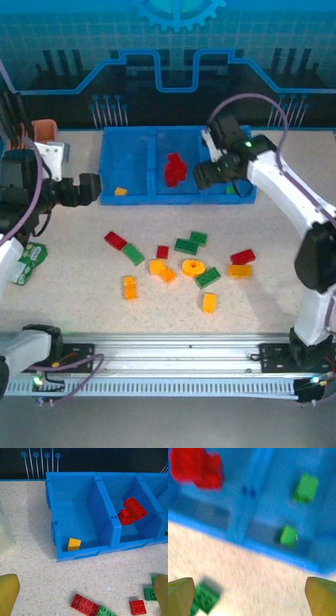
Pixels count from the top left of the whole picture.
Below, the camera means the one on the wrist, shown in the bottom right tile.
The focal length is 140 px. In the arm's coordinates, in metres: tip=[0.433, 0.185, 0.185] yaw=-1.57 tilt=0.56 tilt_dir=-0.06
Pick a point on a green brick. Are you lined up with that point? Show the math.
Green brick: at (205, 598)
Going straight down, the gripper lands at: (246, 560)
Gap right in the image: about -0.072 m
Gap up in the image: about -0.064 m
Image right, in the arm's axes = (cos(yaw), sin(yaw)) = (cos(-1.57), sin(-1.57)) = (0.001, -1.000)
Image up, in the arm's axes = (-sin(yaw), cos(yaw)) = (1.000, 0.001)
Move = gap right * image right + gap up * image up = -0.072 * (0.001, -1.000) + (-0.064) * (1.000, 0.001) = (-0.064, 0.072) m
Target = tip + move = (0.433, 0.185) + (-0.064, 0.072) = (0.369, 0.257) m
Distance to move = sqrt((-0.064)^2 + 0.072^2) = 0.096 m
Lined up (within 0.02 m)? 0.096 >= 0.02, so no
